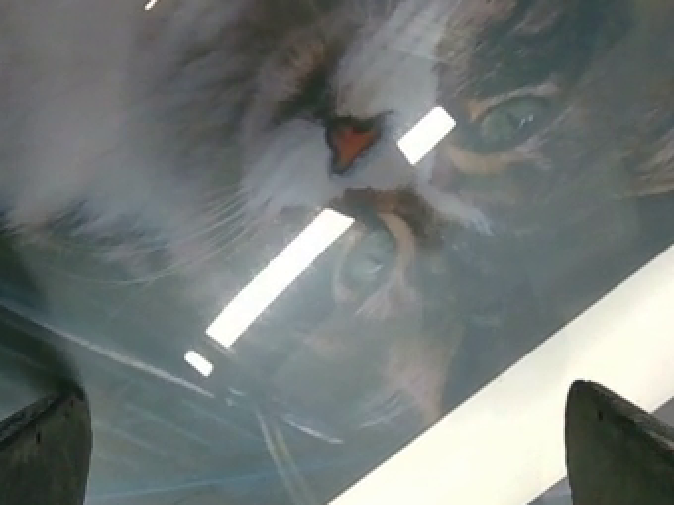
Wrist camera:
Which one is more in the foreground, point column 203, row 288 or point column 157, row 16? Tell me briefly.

Point column 157, row 16.

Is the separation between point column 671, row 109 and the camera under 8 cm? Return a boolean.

false

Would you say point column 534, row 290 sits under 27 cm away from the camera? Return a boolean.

true

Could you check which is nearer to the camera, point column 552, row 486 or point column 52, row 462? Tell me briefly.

Closer: point column 52, row 462

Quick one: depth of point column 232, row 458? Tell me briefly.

17 cm from the camera.

